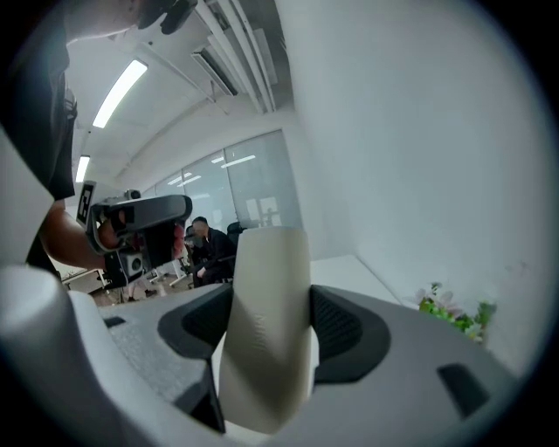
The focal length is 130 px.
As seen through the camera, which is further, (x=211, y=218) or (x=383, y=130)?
(x=211, y=218)

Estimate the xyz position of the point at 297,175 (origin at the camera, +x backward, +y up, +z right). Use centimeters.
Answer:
(-187.6, 69.2, 29.0)

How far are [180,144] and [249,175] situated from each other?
1.798 m

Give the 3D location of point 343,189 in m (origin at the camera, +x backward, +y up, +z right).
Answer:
(-0.720, 0.194, 0.388)

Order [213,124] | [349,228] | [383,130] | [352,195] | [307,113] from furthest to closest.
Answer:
[213,124] → [307,113] → [349,228] → [352,195] → [383,130]

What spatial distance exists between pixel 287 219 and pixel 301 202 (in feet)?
1.148

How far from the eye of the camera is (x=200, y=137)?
2.055 metres

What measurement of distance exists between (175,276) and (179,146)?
310.4 centimetres

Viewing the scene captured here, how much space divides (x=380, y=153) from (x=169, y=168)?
11.419ft

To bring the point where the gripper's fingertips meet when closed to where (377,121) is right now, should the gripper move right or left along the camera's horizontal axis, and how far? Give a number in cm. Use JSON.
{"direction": "right", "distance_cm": 26.8}

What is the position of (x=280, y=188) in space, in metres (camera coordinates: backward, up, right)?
(-1.993, 0.534, 0.047)

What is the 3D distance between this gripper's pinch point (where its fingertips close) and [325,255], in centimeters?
205.5

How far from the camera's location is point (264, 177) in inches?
79.18

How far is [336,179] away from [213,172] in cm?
213.3

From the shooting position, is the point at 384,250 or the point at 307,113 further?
the point at 307,113

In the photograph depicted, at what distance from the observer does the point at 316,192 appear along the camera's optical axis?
185.4 cm

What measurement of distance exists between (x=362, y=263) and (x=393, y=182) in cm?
46.6

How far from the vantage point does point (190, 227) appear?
1836 millimetres

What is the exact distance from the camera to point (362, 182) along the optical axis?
46.2 centimetres

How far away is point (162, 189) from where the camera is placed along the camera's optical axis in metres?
2.435

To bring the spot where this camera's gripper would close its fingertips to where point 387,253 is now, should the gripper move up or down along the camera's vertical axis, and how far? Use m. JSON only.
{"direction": "down", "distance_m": 0.049}

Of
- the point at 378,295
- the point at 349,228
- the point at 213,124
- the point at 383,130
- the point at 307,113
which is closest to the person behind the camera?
the point at 383,130

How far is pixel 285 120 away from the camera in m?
1.773

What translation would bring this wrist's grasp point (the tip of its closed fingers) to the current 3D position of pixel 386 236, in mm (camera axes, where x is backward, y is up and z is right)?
(-248, 10, 357)

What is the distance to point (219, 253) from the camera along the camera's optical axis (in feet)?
5.316

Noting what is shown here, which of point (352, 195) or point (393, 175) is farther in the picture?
point (352, 195)

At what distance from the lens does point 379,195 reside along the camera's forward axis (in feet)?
1.171
